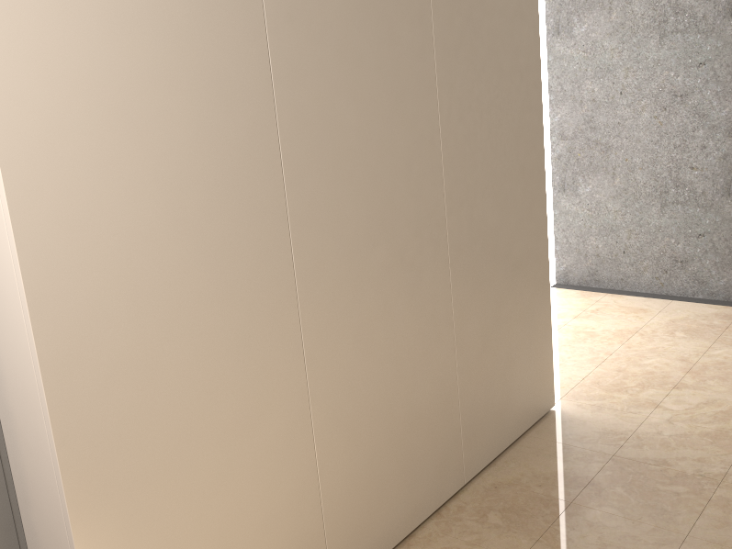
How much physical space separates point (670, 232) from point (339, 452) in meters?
3.30

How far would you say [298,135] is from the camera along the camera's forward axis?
88.0 inches

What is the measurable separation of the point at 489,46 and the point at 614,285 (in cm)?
277

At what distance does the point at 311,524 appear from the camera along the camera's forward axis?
2.44 meters

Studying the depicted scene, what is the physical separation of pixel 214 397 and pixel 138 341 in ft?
0.97

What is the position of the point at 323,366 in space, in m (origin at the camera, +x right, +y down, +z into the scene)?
(-0.13, 0.27, 2.42)

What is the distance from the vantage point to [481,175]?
10.0 ft

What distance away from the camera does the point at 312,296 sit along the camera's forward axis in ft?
7.71

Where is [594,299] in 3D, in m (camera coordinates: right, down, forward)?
(1.43, 0.16, 5.21)

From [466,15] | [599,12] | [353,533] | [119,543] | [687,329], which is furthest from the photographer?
[599,12]

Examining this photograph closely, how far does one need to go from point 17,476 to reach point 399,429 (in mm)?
1292

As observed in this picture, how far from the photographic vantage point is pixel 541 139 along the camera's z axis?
3425mm

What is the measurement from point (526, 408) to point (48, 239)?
7.85 ft

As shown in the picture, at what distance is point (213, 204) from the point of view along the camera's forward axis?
6.61 feet

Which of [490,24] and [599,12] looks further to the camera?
[599,12]

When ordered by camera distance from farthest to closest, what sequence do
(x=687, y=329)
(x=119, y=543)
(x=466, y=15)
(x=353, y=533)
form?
(x=687, y=329), (x=466, y=15), (x=353, y=533), (x=119, y=543)

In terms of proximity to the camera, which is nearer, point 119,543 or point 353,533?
point 119,543

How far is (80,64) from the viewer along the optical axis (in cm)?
168

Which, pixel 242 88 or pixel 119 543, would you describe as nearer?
pixel 119 543

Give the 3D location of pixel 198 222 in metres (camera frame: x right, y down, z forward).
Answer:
(-0.41, -0.13, 1.98)

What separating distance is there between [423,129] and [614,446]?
5.18 feet

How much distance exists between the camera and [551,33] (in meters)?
5.16

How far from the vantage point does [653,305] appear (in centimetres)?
501
